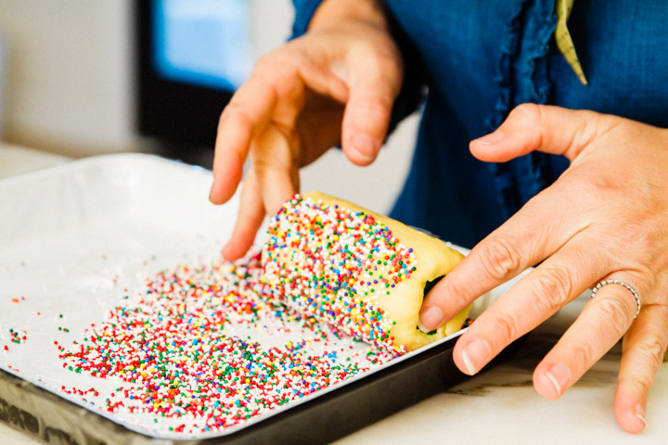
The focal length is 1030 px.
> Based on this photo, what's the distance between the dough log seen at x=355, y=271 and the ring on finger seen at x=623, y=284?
That's roughly 12.2cm.
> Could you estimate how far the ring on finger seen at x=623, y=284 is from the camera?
It's 44.2cm away.
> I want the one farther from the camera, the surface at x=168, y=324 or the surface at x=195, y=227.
The surface at x=195, y=227 is more distant.
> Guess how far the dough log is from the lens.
Approximately 48.7cm.
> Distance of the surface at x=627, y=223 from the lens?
Approximately 44.7cm.
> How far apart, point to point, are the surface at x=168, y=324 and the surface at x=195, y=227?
My estimate is 15.0cm.
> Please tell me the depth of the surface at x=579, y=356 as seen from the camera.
Roughly 42.4cm.
